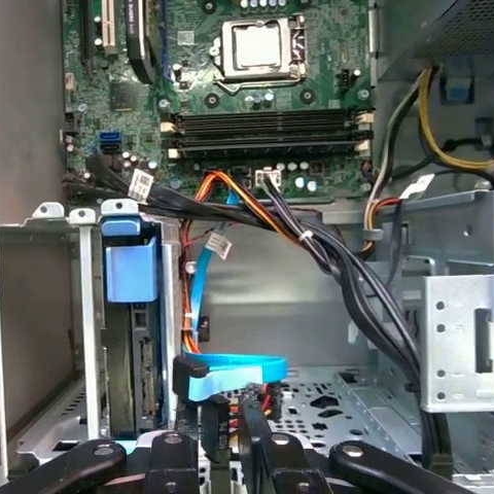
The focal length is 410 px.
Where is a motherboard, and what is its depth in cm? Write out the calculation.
Pixel: (184, 90)
Edge pixels: (65, 100), (371, 100)
Apparent span = 371 - 65 = 306 px
Actual span ≈ 24.4 cm
Depth = focal length * actual span / apparent span = 410 * 24.4 / 306 = 32.7 cm
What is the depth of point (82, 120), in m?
0.33
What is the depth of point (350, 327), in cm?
28.2
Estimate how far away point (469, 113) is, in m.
0.32
